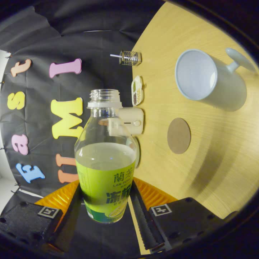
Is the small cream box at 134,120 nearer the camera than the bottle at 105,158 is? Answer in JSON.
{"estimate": false}
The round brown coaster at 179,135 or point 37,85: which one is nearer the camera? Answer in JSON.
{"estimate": "round brown coaster at 179,135"}
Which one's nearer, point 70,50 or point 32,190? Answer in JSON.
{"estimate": "point 70,50"}
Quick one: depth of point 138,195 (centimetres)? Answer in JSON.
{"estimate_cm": 9.5}
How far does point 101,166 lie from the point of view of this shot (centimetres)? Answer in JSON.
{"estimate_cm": 8.8}
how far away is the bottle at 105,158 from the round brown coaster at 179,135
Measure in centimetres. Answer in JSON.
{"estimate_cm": 24.0}
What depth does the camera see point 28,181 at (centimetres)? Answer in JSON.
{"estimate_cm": 74.0}
